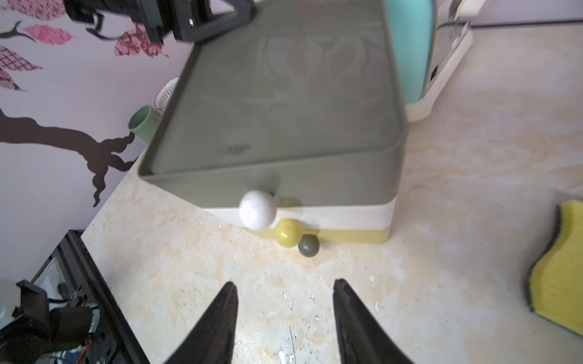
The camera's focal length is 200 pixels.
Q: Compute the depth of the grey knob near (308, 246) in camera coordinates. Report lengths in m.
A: 0.263 meters
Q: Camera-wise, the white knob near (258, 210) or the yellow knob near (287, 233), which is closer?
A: The white knob
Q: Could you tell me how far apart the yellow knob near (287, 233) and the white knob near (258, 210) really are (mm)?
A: 77 millimeters
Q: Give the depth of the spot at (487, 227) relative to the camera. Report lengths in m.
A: 0.239 meters
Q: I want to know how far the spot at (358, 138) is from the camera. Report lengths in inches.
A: 4.6 inches
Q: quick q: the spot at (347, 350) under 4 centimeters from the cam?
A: No
